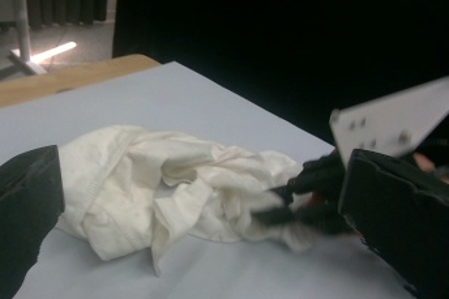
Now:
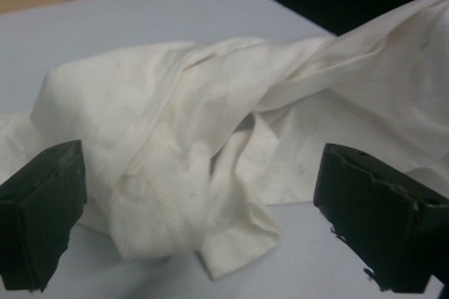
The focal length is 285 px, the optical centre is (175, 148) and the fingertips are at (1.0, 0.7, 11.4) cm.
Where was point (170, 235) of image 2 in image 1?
[128, 241]
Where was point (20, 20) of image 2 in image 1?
[30, 108]
